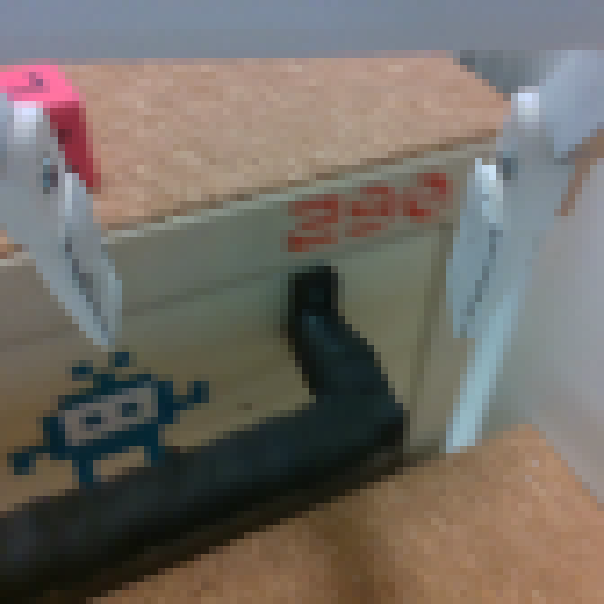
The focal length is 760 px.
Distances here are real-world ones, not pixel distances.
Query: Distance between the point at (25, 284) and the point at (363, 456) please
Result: 13.9 centimetres
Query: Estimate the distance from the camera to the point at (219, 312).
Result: 32.1 centimetres
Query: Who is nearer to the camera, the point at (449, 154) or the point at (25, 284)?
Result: the point at (25, 284)
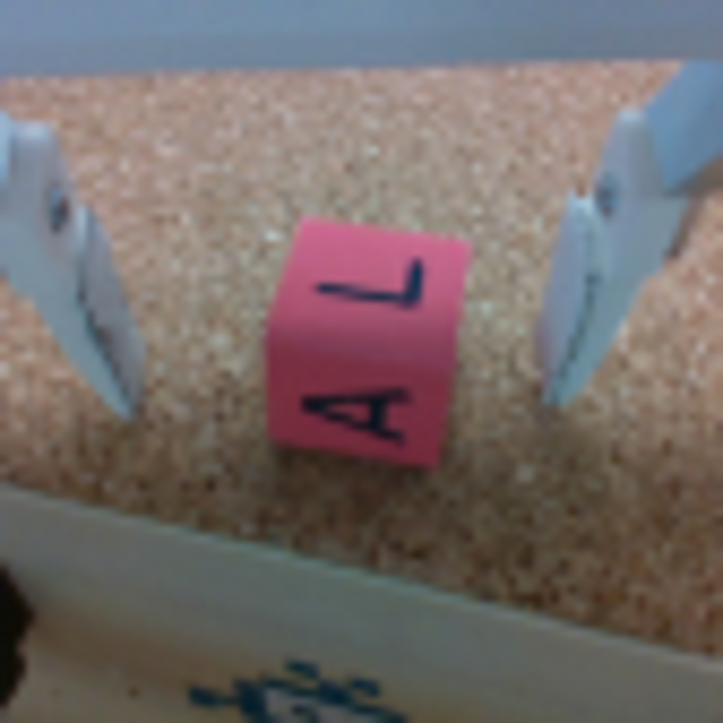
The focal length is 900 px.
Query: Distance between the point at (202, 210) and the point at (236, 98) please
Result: 4.8 centimetres
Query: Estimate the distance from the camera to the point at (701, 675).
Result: 16.8 centimetres
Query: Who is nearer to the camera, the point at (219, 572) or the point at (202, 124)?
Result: the point at (219, 572)
